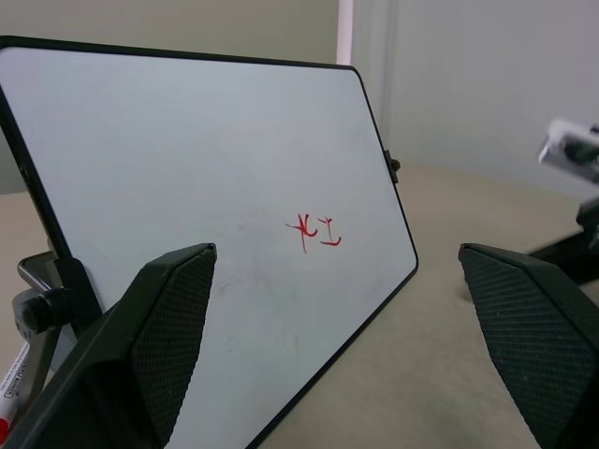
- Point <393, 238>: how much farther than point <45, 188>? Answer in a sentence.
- Point <393, 238> sits 0.20 m further back.
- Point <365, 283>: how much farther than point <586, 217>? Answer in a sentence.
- Point <365, 283> sits 0.06 m further back.
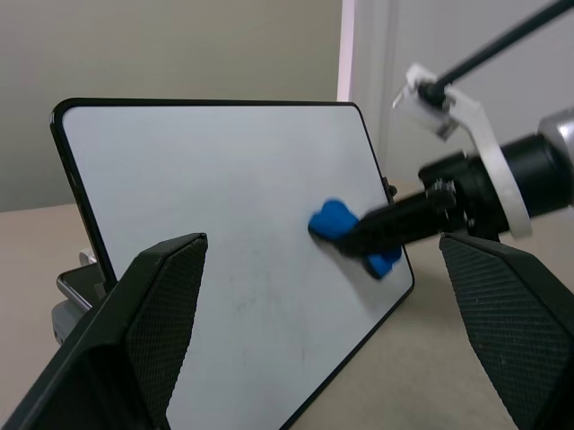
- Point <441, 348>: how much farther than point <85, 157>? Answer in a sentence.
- Point <441, 348> sits 0.12 m further back.
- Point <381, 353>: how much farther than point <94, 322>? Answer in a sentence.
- Point <381, 353> sits 0.22 m further back.
